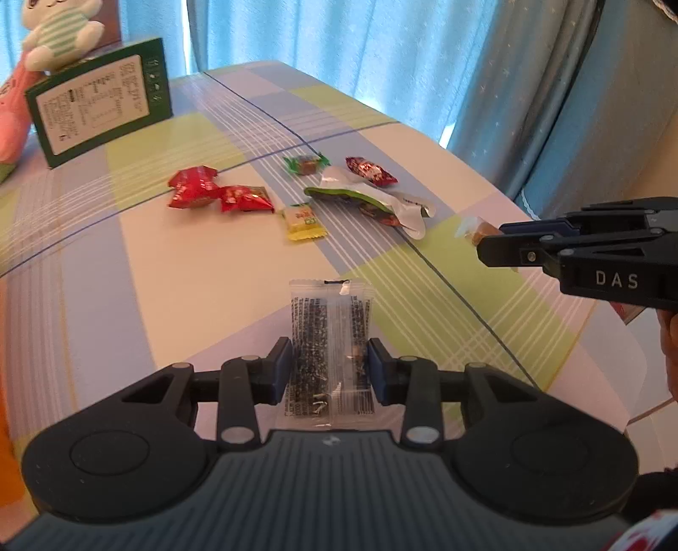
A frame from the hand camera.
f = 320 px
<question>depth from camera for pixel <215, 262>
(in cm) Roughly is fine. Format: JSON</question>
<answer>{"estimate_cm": 24}</answer>
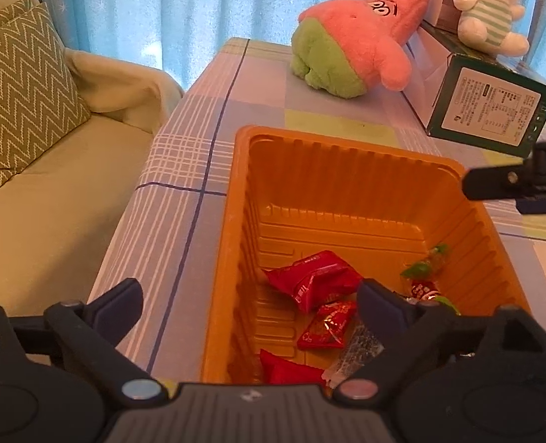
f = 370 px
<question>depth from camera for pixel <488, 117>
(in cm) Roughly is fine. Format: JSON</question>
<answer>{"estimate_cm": 45}</answer>
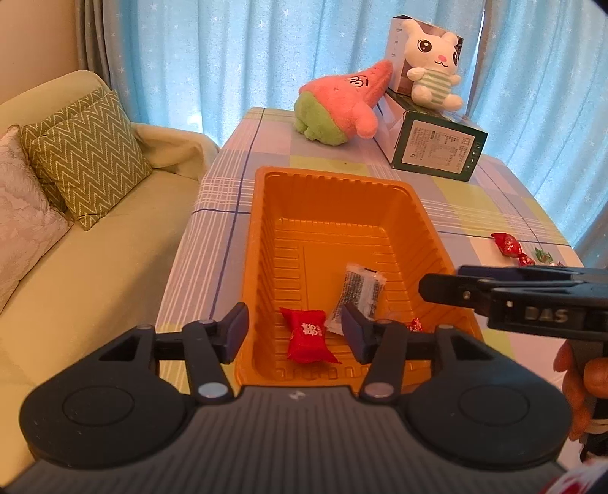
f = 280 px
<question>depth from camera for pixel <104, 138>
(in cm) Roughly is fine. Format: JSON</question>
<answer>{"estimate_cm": 76}</answer>
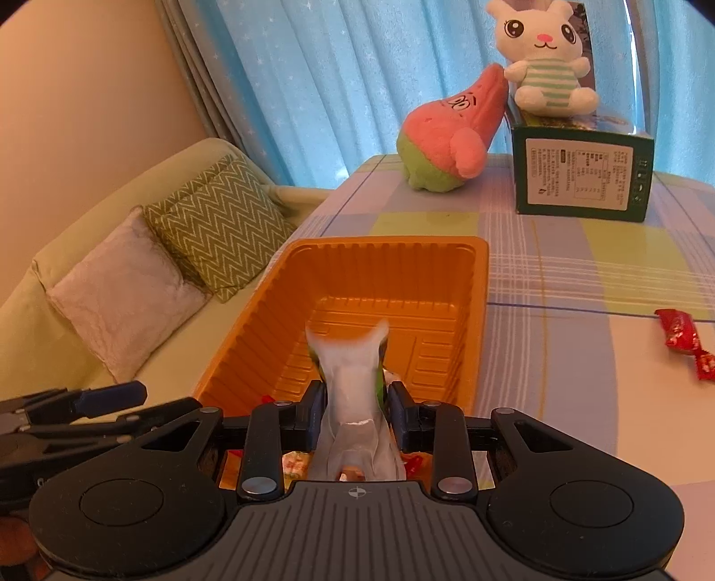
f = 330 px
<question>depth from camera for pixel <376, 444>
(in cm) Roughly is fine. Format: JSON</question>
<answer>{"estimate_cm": 12}</answer>
